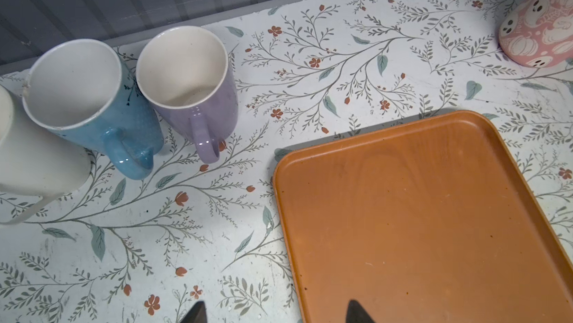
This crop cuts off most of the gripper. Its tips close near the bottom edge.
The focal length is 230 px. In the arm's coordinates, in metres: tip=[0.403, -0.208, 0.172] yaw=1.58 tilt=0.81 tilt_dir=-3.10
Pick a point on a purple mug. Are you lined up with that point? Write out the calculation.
Purple mug: at (184, 71)
Spot straight below the gripper: (279, 288)
Error right in the picture ≈ -0.106 m
Error up in the picture ≈ 0.218 m
Picture right, in the arm's axes = (cos(yaw), sin(yaw)) = (cos(1.58), sin(1.58)) = (-0.009, 1.000)
Picture up, in the arm's axes = (-sin(yaw), cos(yaw)) = (-1.000, -0.009)
Move = error right · picture right + error up · picture up = -0.106 · (-0.009, 1.000) + 0.218 · (-1.000, -0.009) = (-0.217, -0.108) m
Goal = tip + move = (0.403, -0.208) + (-0.217, -0.108) = (0.186, -0.316) m
Distance to move = √((-0.217)² + (-0.108)²) = 0.242 m
Lined up (within 0.02 m)? 0.242 ≥ 0.02, so no
